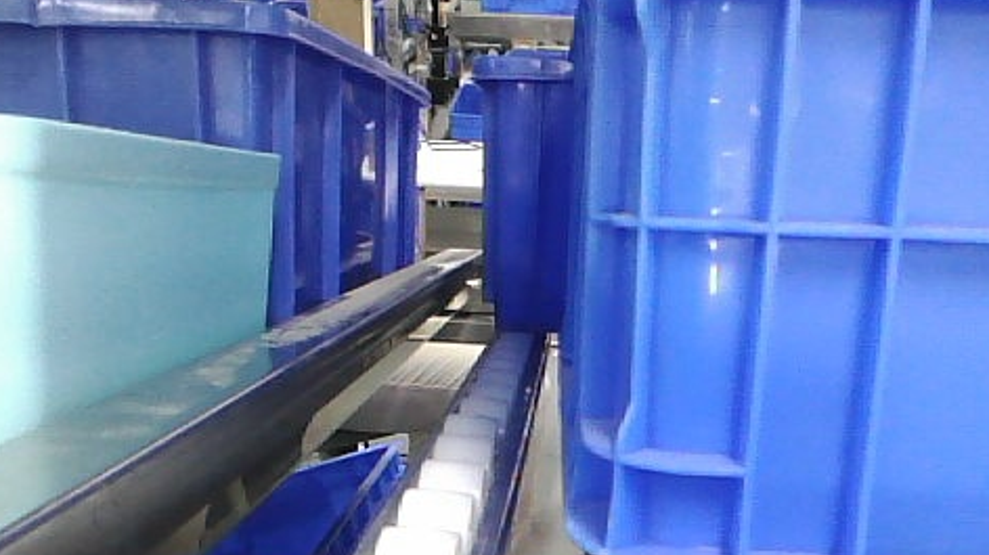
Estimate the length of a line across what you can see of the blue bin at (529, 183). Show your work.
True span ≈ 17.0 cm
Endpoints: (522, 53), (538, 329)
Span in the image = √((538 − 522)² + (329 − 53)²) = 276 px
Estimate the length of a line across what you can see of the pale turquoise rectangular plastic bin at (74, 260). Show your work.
True span ≈ 8.8 cm
Endpoints: (74, 126), (74, 407)
Span in the image = 407 − 126 = 281 px
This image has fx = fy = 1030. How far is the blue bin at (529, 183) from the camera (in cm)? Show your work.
Depth = focal length × true span ÷ span in the image = 1030 × 17.0 ÷ 276 = 63.4 cm
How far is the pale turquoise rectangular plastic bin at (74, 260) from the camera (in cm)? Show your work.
Depth = focal length × true span ÷ span in the image = 1030 × 8.8 ÷ 281 = 32.3 cm
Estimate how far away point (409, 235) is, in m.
0.922
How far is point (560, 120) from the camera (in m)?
0.633
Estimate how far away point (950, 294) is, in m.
0.242
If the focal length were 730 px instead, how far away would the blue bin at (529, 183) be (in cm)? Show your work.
Depth = focal length × true span ÷ span in the image = 730 × 17.0 ÷ 276 = 45.0 cm
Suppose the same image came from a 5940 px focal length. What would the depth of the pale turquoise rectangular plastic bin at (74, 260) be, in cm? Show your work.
Depth = focal length × true span ÷ span in the image = 5940 × 8.8 ÷ 281 = 186.0 cm
